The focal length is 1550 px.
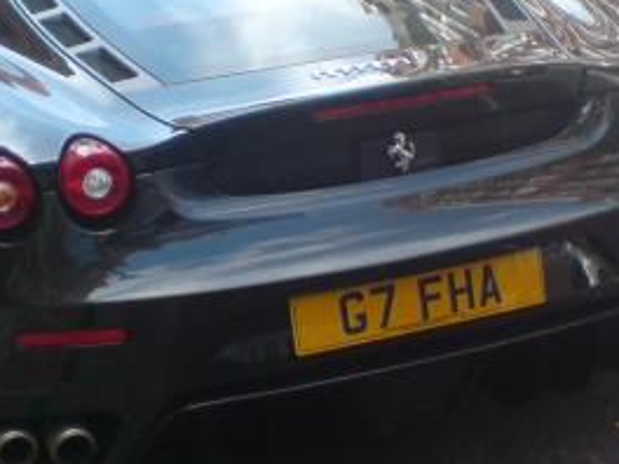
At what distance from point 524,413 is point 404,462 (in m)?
0.42

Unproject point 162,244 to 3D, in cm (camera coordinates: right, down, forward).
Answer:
(-29, 3, 303)

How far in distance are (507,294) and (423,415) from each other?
1.14 ft

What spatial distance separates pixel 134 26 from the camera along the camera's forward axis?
3.51m

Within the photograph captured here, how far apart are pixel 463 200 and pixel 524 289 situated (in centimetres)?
23

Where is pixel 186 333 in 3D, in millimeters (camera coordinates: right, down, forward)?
(-240, 198, 3020)

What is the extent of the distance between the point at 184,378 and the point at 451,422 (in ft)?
3.69

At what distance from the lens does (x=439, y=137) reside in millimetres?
3277

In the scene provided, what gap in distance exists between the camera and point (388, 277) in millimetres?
3122

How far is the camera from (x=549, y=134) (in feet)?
11.2

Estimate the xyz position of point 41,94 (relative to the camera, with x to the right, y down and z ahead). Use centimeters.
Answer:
(-57, -29, 325)

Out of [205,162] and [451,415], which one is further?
[451,415]

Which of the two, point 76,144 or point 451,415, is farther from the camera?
point 451,415

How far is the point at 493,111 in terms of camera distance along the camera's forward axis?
10.9 ft

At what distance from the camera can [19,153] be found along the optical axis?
10.1 feet

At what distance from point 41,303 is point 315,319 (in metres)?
0.54

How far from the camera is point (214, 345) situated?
9.98ft

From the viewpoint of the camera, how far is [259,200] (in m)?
3.11

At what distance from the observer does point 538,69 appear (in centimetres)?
341

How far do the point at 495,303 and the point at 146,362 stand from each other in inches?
29.5
